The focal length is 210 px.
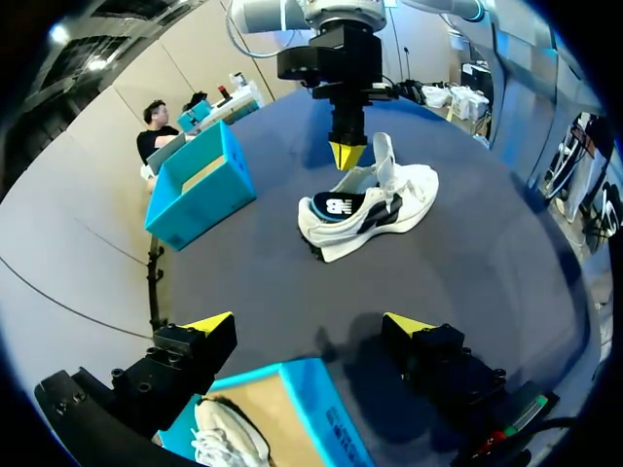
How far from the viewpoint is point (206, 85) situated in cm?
159.9

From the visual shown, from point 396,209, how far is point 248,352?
0.37 m

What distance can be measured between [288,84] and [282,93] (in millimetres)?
138

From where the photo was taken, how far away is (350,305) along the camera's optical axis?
1.073ft

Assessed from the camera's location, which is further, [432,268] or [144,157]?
[144,157]

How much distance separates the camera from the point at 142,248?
171.0 cm

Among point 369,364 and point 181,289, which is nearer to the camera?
point 369,364

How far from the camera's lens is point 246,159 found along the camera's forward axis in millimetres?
648

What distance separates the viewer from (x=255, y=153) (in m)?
0.65

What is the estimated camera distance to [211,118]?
1.44 meters

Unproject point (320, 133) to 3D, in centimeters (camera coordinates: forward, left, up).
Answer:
(59.0, -3.6, 33.1)

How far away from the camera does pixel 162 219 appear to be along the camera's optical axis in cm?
43.1

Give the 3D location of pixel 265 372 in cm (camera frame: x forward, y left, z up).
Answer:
(18.3, 4.7, -14.2)

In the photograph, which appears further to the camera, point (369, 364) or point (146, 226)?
point (146, 226)

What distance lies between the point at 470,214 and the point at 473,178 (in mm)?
113

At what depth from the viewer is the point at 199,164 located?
0.71 meters

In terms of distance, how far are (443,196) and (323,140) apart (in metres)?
0.38
